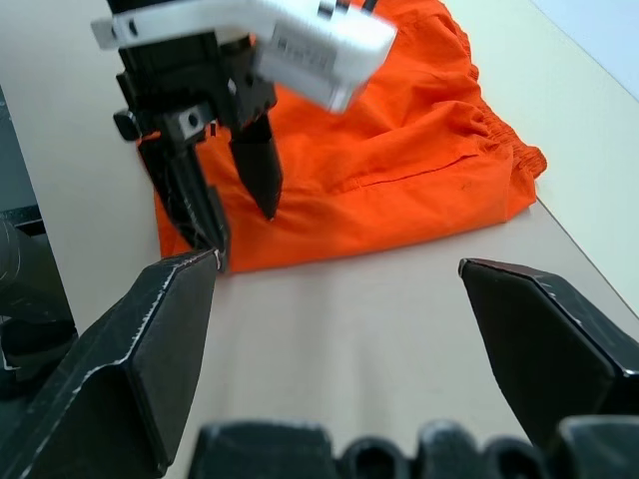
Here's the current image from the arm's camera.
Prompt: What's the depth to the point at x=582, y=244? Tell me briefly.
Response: Maybe 12.0 inches.

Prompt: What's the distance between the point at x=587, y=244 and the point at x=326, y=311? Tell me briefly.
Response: Roughly 8.5 inches in a straight line.

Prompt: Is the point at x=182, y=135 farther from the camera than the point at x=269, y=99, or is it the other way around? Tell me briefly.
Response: The point at x=269, y=99 is the farther one.

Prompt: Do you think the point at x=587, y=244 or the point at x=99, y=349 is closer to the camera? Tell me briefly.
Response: the point at x=99, y=349

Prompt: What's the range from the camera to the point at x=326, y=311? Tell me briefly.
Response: Estimated at 9.7 inches.

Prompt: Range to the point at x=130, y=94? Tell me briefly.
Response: Close to 6.7 inches.

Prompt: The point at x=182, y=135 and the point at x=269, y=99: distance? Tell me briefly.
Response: Approximately 2.0 inches.

